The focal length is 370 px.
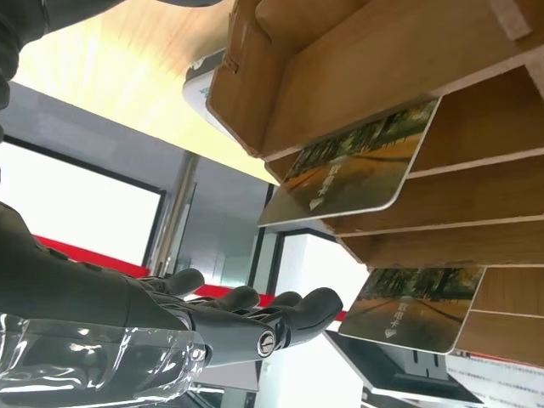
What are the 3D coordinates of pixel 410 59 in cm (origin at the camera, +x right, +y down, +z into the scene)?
(3.8, -4.0, 10.5)

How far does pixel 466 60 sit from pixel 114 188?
3139 millimetres

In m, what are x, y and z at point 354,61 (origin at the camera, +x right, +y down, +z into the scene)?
(0.028, -0.048, 0.127)

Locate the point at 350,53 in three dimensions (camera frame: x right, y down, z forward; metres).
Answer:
(0.027, -0.053, 0.131)

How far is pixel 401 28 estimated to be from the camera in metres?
0.114

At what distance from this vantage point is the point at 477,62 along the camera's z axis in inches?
3.42

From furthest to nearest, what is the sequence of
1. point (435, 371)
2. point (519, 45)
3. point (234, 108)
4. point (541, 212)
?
1. point (435, 371)
2. point (234, 108)
3. point (541, 212)
4. point (519, 45)

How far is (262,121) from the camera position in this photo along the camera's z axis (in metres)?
0.162

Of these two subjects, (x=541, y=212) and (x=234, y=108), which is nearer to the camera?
(x=541, y=212)

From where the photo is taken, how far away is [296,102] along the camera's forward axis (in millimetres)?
149

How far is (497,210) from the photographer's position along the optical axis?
12.2 centimetres

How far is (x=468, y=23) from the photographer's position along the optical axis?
0.304ft

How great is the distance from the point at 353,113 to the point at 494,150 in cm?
4.0

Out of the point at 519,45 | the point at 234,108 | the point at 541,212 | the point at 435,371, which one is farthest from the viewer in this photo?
the point at 435,371

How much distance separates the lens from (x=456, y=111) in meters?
0.118

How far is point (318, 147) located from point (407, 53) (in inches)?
1.54

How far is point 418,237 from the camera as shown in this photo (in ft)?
0.563

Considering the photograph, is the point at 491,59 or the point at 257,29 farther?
the point at 257,29

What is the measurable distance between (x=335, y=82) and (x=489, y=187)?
63 mm

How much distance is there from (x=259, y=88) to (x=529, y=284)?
135 millimetres

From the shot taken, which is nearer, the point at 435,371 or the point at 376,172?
the point at 376,172

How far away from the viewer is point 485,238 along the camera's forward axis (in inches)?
5.76

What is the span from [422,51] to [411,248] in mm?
96
